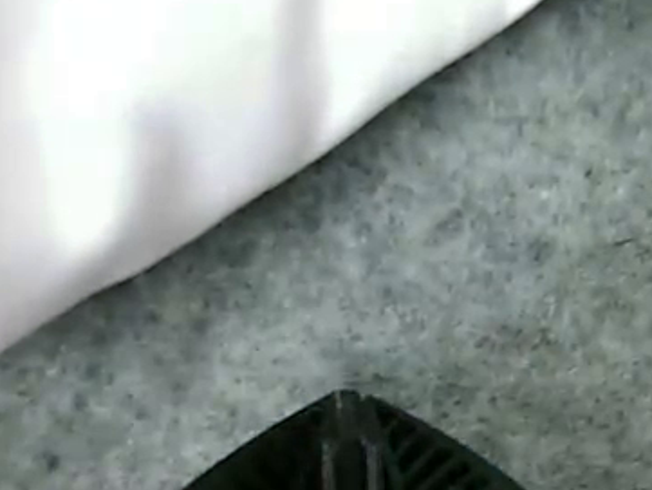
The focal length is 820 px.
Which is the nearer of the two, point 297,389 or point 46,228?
point 46,228

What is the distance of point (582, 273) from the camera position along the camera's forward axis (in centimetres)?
12.0

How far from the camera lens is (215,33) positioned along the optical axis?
0.082 m

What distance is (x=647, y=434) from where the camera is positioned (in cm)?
12.3

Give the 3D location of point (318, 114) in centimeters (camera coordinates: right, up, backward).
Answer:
(-0.1, 1.5, -9.5)

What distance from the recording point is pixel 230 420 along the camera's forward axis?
0.126 meters

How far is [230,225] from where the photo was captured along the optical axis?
4.87 inches

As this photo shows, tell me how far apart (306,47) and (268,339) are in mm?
51

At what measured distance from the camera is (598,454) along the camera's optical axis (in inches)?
4.87

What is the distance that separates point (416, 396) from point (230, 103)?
59 mm

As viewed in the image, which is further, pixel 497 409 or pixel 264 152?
pixel 497 409

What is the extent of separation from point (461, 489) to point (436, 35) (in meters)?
0.054

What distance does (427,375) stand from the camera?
0.124m

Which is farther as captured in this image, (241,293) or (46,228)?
(241,293)

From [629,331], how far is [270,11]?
2.88 inches

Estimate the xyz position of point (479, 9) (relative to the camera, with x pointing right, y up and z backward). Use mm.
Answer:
(18, 27, -97)

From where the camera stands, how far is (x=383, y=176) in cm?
12.0

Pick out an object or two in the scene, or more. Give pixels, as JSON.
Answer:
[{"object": "white shirt", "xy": [111, 78]}]
